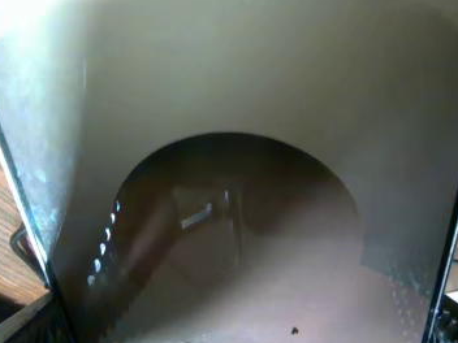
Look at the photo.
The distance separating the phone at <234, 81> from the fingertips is 5.4 cm.
